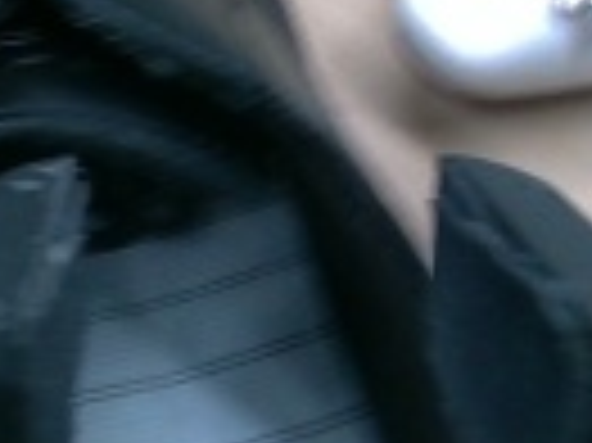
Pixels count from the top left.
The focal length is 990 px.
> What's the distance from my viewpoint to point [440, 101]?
0.226 m
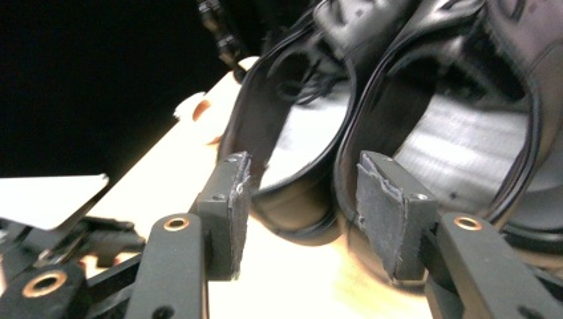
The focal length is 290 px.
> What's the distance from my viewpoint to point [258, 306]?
0.297 m
